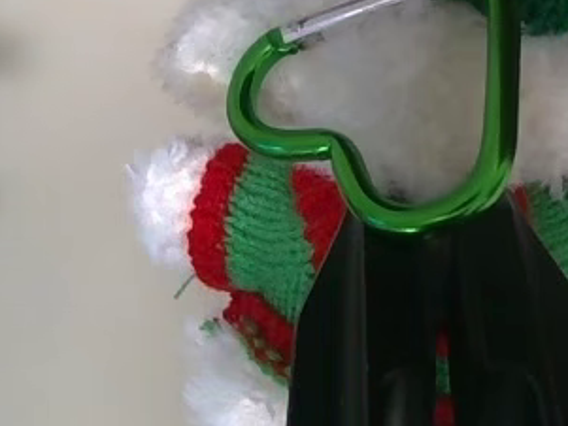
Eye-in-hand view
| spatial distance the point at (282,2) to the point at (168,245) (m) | 0.048 |
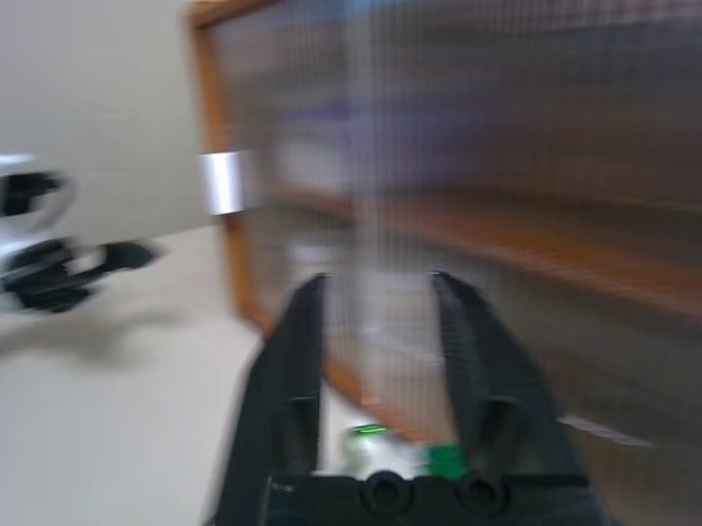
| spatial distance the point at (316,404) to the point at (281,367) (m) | 0.009 |
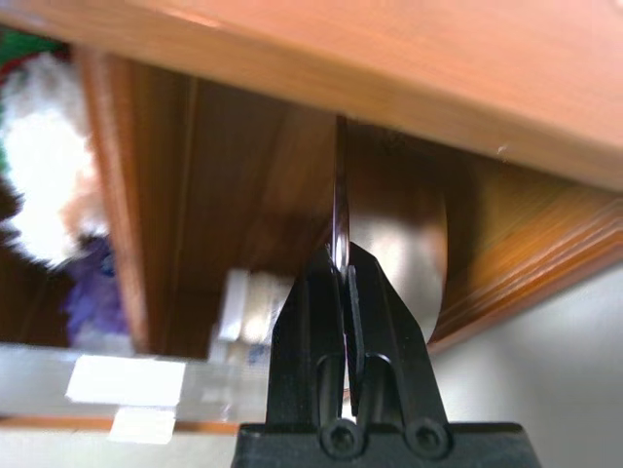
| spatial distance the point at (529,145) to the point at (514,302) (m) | 0.099 |
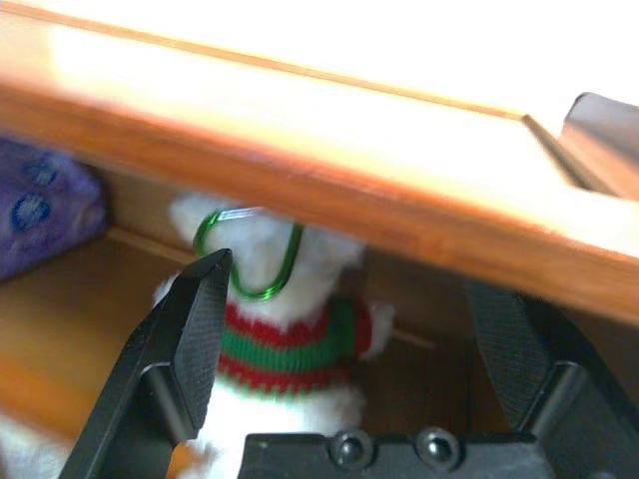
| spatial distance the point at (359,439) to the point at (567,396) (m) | 0.039 |
